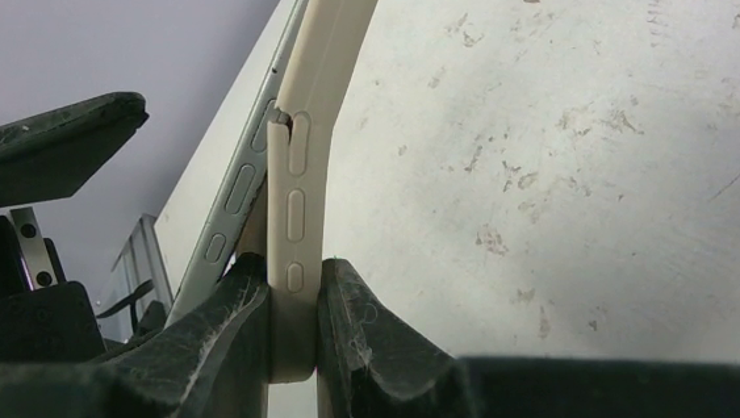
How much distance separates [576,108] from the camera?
269 millimetres

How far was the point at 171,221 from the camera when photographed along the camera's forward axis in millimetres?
635

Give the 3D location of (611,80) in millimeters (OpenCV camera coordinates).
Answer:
(105, -56, 260)

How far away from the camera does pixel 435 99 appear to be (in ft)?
1.153

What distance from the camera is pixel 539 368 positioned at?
3.5cm

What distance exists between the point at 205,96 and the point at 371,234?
42.5cm

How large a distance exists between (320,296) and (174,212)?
0.562 metres

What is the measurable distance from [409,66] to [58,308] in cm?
27.1

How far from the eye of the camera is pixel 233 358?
0.261 ft

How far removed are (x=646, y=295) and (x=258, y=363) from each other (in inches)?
6.41

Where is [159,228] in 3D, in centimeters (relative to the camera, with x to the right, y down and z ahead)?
(-25.1, 2.3, 65.9)

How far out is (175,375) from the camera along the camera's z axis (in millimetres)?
70

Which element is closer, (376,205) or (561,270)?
(561,270)

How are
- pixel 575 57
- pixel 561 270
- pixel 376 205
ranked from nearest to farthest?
pixel 561 270 < pixel 575 57 < pixel 376 205

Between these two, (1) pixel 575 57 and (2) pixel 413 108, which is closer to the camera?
(1) pixel 575 57

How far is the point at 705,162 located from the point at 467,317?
0.372 ft

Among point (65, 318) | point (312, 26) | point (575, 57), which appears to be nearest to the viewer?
point (312, 26)

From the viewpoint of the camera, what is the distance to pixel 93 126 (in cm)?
15.9

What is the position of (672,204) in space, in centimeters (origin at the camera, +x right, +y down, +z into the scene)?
(10.9, -0.2, 22.0)

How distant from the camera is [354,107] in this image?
422 millimetres

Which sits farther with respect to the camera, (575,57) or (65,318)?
(575,57)

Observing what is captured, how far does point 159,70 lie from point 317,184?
0.607 meters

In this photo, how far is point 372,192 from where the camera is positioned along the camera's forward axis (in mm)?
363
